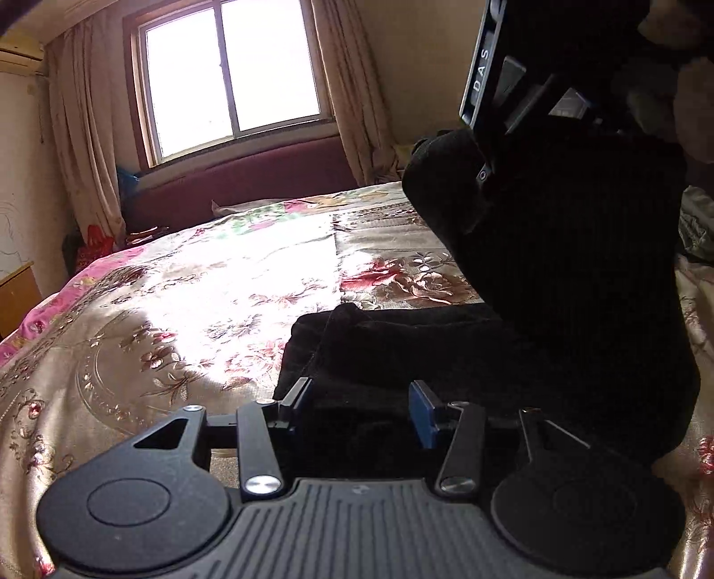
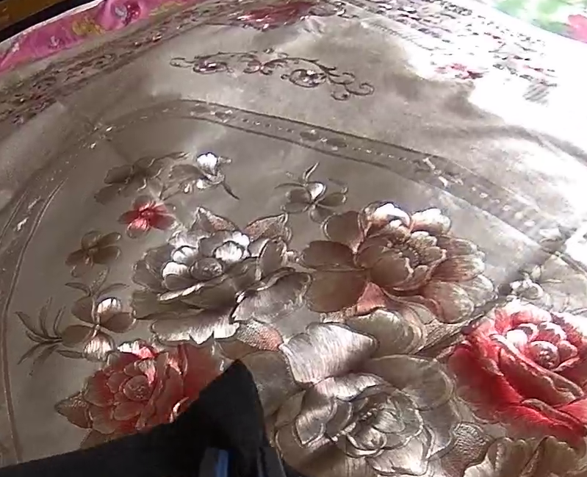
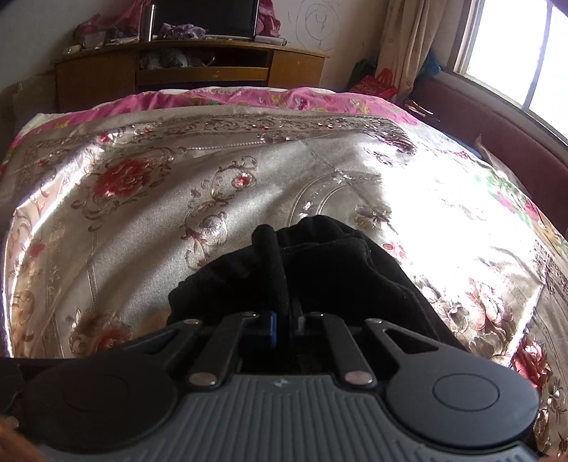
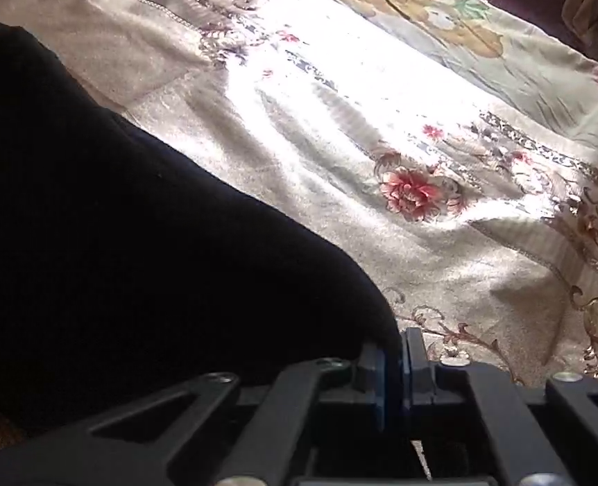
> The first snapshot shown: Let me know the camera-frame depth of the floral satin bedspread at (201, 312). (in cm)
41.0 cm
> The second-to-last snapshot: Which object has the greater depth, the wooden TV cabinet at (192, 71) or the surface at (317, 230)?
The wooden TV cabinet at (192, 71)
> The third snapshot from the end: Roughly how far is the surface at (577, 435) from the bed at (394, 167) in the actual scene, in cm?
23.9 cm
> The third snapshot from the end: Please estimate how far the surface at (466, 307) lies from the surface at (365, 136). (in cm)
19.2 cm
